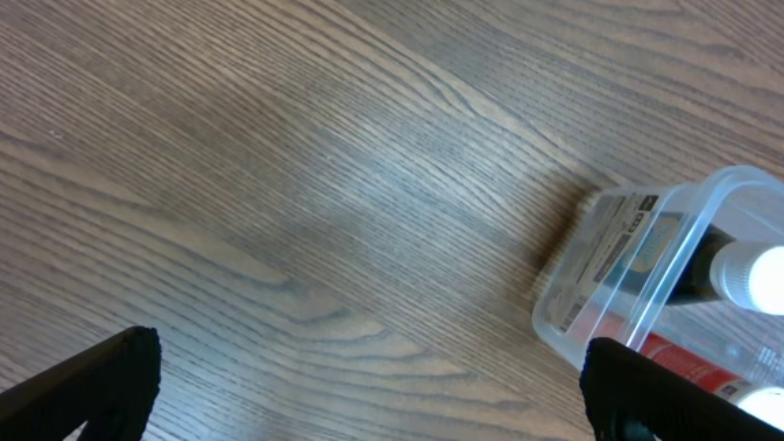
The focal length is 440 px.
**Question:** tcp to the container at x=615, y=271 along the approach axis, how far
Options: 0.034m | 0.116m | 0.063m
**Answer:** 0.116m

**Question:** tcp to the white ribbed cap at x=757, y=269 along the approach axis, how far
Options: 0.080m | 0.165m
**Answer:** 0.080m

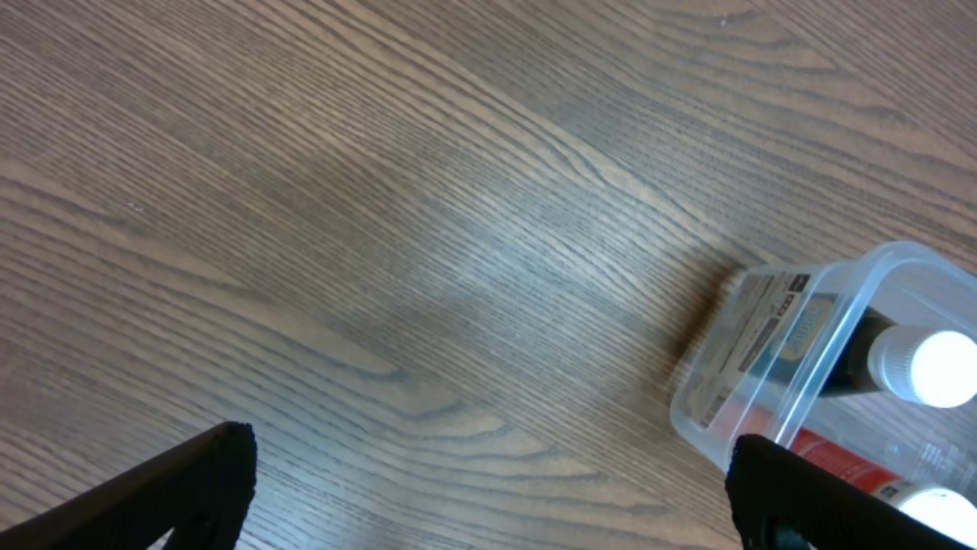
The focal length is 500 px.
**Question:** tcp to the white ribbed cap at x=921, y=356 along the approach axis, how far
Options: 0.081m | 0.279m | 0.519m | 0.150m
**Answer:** 0.081m

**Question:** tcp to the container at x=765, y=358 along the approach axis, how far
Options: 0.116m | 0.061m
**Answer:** 0.116m

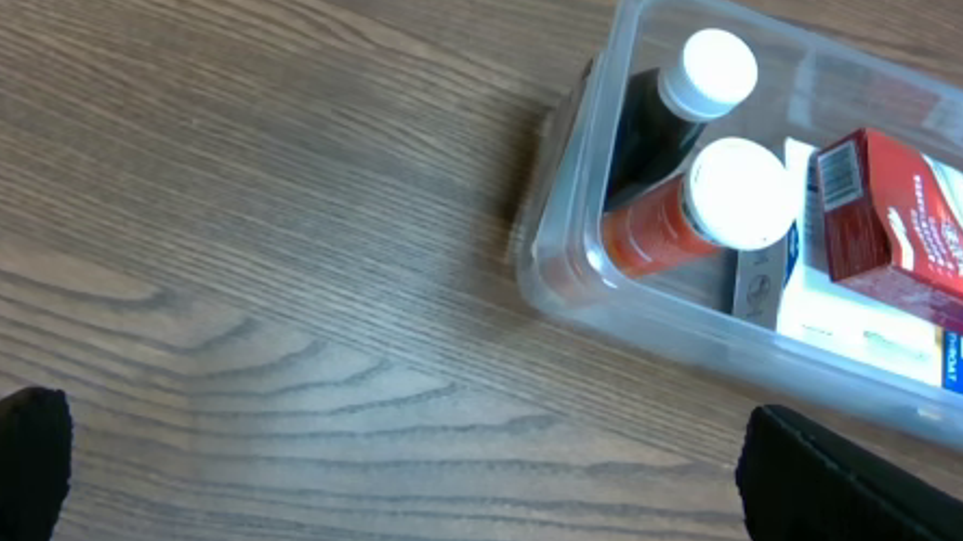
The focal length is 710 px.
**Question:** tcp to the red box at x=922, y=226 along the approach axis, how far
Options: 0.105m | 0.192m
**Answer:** 0.192m

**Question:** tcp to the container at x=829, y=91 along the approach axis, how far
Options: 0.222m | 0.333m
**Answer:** 0.222m

